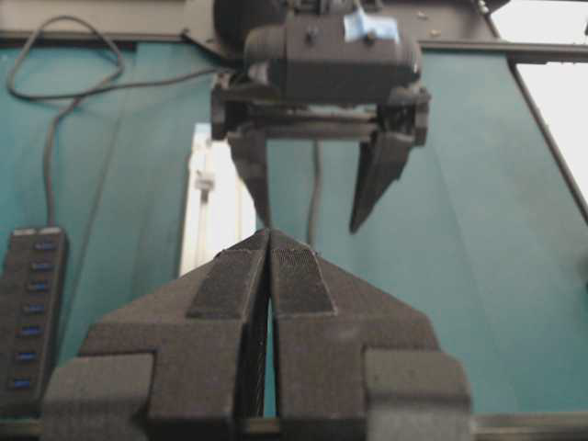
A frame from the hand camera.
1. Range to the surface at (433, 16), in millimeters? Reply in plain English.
The surface at (433, 16) has a depth from the camera of 833 millimeters.
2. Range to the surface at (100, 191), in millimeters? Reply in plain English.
The surface at (100, 191) has a depth from the camera of 563 millimeters.
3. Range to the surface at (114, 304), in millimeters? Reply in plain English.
The surface at (114, 304) has a depth from the camera of 472 millimeters.
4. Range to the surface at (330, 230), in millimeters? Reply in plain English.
The surface at (330, 230) has a depth from the camera of 536 millimeters.
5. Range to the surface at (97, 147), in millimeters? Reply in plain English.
The surface at (97, 147) has a depth from the camera of 607 millimeters.
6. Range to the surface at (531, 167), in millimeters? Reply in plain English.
The surface at (531, 167) has a depth from the camera of 612 millimeters.
